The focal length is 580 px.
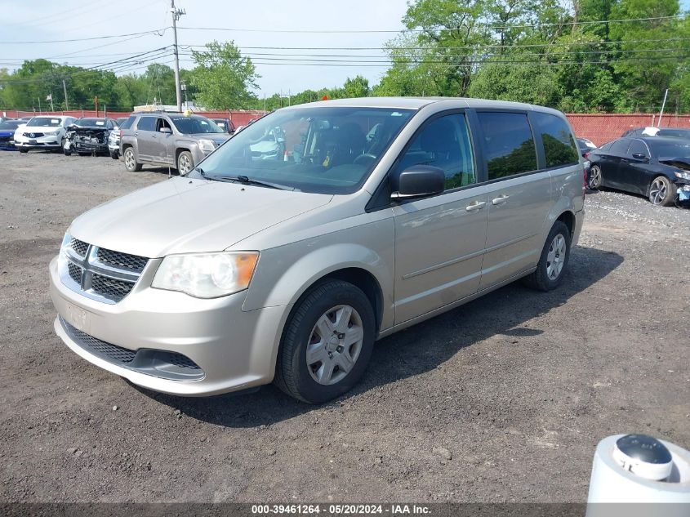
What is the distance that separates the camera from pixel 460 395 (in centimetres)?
377

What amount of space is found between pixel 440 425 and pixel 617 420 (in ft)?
3.61

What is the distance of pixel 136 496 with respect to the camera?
2.76 m

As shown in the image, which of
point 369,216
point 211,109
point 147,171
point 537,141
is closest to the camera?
point 369,216

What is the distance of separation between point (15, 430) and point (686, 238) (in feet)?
31.2

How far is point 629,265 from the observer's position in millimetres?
7344

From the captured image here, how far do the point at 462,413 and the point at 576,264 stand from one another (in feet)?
14.7

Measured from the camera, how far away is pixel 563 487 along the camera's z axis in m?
2.89

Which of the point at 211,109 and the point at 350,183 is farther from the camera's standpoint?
the point at 211,109

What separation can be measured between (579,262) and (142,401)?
5782 millimetres

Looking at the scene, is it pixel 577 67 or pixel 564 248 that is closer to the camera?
pixel 564 248

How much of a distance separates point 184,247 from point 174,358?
0.61 m

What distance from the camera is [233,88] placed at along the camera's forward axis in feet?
190

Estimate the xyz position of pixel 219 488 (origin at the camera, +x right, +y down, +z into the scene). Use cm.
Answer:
(-61, 112, 282)

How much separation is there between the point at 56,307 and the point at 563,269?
193 inches

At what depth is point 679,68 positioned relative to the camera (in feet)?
157

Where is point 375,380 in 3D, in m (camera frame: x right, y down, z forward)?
(0.21, 0.83, 3.95)

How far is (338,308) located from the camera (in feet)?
11.5

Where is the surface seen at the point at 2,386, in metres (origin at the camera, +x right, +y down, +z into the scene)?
(-2.21, 0.83, 3.75)

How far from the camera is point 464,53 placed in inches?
2048

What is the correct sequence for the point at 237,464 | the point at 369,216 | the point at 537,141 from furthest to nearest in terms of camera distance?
the point at 537,141, the point at 369,216, the point at 237,464

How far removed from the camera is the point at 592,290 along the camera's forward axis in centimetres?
621
